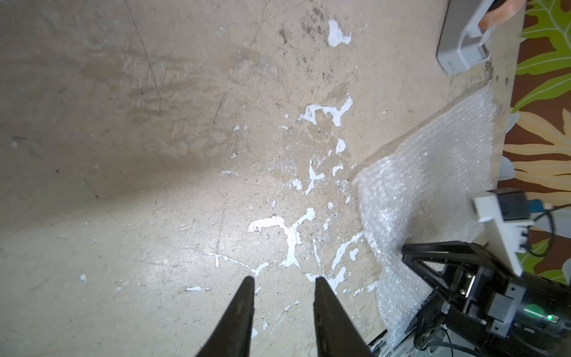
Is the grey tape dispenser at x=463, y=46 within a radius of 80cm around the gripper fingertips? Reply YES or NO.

YES

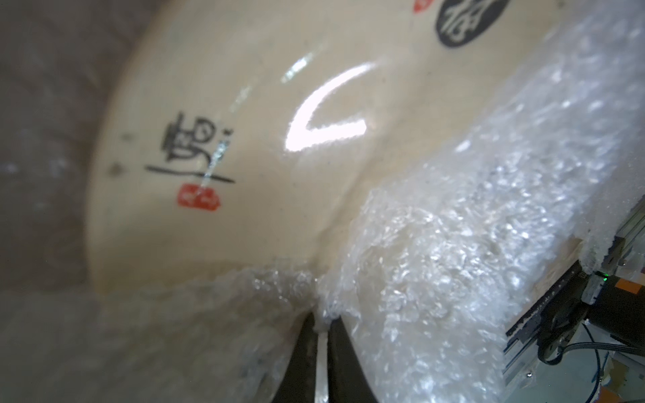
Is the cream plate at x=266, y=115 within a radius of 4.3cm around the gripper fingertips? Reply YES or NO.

NO

